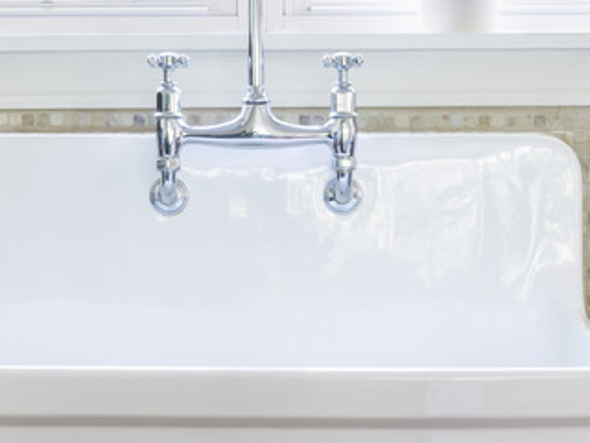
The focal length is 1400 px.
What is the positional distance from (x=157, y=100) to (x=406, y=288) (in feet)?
1.36

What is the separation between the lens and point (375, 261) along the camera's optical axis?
188 cm

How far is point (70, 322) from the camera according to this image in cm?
186

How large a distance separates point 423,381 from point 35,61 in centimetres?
84

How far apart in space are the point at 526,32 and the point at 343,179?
1.22 feet

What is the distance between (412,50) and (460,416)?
27.5 inches

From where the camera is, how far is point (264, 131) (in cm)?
185

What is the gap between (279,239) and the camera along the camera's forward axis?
1888mm

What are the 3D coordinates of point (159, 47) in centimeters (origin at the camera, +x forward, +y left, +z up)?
(196, 19, 24)

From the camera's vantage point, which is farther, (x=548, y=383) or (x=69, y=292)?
(x=69, y=292)

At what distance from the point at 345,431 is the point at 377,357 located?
446mm

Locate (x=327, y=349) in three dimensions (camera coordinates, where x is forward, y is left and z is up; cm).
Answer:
(187, -4, -17)

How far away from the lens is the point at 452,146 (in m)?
1.90

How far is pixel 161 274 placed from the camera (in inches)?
73.9

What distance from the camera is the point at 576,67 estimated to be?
1985mm

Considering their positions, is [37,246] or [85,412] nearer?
[85,412]

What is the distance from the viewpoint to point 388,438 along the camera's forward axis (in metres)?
1.44

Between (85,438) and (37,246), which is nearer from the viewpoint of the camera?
(85,438)

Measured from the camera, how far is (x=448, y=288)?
188cm

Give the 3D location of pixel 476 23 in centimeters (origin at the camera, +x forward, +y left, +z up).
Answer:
(199, -26, 28)

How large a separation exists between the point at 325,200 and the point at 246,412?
0.53 metres
